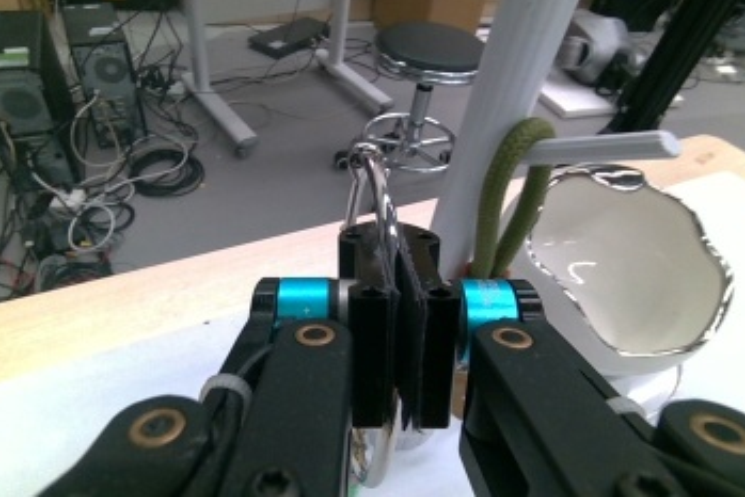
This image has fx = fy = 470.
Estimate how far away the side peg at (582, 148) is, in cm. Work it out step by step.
Real size ~ 3.9 cm
Edges: (527, 152), (679, 143)
Size in pixels = sqrt((679 - 527)**2 + (152 - 143)**2) = 152 px
Depth = focal length * real size / size in pixels = 470 * 3.9 / 152 = 12.1 cm
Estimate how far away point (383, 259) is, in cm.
10.2
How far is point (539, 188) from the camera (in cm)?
15.9
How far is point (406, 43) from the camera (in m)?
1.202
